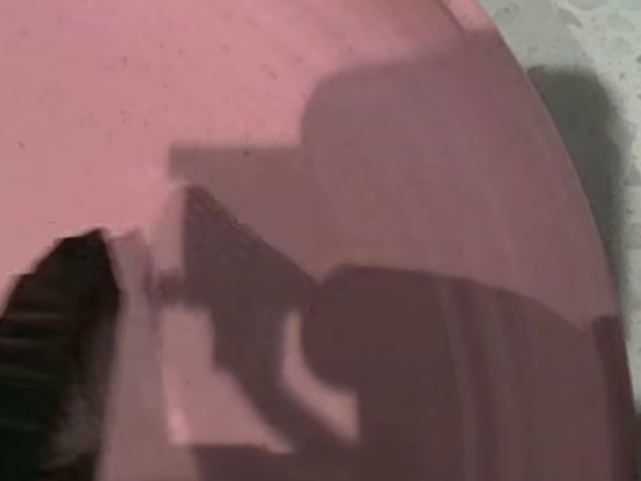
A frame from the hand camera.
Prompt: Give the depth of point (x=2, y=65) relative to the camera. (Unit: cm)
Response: 15.1

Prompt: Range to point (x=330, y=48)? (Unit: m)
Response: 0.132

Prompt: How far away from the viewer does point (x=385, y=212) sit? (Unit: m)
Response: 0.129

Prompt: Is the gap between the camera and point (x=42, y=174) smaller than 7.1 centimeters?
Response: no

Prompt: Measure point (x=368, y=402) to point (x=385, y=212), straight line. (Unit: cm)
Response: 2.6

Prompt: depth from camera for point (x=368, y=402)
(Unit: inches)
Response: 5.1

